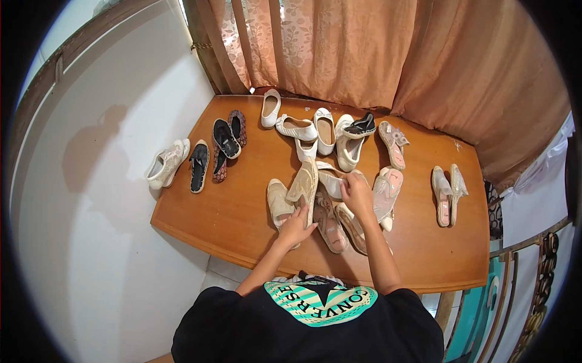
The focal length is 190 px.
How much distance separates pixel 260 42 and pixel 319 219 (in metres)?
0.75

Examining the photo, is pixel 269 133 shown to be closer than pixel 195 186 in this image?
No

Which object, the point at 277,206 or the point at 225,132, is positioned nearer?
the point at 277,206

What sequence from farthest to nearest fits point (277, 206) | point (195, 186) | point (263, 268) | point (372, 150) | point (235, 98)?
point (235, 98) > point (372, 150) > point (195, 186) > point (277, 206) > point (263, 268)

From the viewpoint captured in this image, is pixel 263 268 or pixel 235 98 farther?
pixel 235 98

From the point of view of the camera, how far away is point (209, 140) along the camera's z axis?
2.550ft

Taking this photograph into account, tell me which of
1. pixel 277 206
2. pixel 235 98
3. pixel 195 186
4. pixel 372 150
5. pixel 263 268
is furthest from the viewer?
pixel 235 98

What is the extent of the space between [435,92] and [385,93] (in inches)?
10.06

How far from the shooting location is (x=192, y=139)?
2.572 feet

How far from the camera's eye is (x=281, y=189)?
61.4 centimetres

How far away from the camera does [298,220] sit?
475mm

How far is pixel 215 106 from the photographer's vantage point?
892mm

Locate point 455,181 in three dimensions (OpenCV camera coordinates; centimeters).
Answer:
(63.7, 0.9, 54.2)

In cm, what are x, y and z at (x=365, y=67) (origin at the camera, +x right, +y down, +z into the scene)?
(25.0, -40.5, 55.0)

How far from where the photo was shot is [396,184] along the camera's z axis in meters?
0.55

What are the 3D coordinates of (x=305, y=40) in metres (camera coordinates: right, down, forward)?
(0.035, -0.511, 0.545)

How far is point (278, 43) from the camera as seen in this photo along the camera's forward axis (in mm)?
569

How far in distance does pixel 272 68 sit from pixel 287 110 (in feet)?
0.76

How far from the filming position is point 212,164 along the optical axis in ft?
2.35

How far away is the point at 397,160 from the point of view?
1.926 ft

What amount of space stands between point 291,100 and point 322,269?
2.520 feet

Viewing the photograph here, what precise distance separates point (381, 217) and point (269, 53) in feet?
2.64

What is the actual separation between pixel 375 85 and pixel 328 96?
25.3cm
